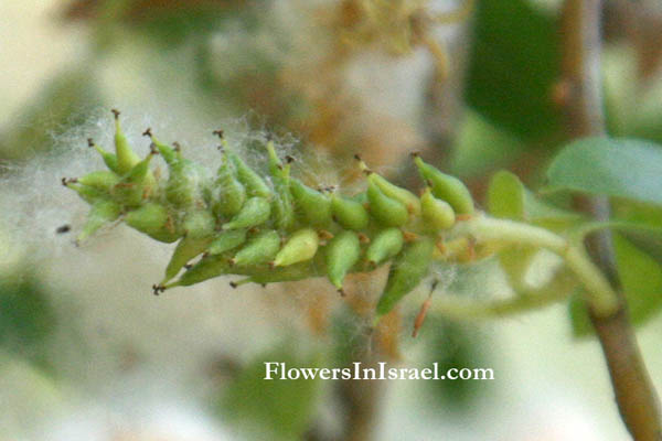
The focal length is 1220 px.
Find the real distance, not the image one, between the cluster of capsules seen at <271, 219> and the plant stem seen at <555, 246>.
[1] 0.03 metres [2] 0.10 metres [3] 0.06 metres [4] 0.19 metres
[1] 0.03 metres
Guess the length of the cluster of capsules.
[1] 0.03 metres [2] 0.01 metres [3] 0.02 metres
[1] 0.03 metres
